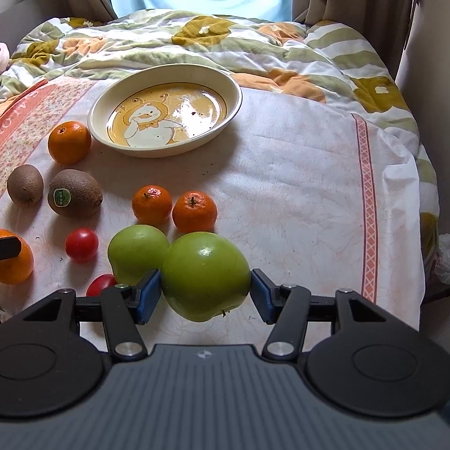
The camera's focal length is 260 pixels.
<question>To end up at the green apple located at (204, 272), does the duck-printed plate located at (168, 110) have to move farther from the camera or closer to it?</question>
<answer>closer</answer>
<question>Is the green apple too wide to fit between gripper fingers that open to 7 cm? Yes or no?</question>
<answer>no</answer>
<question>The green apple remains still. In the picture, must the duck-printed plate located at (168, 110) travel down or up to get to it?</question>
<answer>down</answer>
